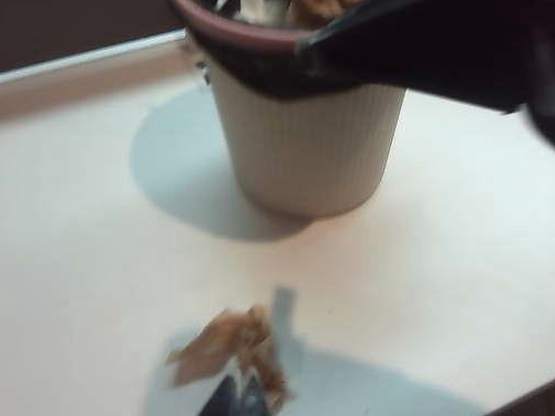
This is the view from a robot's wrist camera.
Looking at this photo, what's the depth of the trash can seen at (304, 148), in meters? 0.477 m from the camera.
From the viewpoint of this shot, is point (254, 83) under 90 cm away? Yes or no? Yes.
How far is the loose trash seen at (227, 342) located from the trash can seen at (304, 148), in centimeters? Straight line: 19.5 cm.
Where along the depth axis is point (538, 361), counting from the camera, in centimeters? The depth is 46.4 cm.
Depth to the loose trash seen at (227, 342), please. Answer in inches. Close to 18.6 in.
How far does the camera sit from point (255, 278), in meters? Around 0.536 m.
